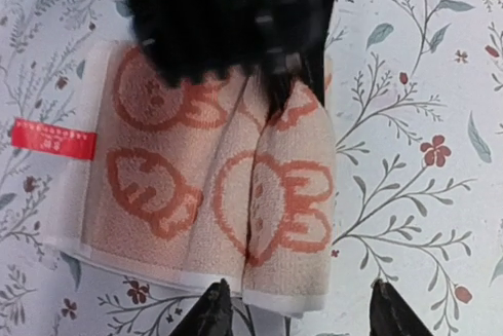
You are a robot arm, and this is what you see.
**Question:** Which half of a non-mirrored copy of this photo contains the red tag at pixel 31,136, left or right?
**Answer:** Left

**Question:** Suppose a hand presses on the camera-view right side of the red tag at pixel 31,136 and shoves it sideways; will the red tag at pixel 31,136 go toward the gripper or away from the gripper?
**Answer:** Away from the gripper

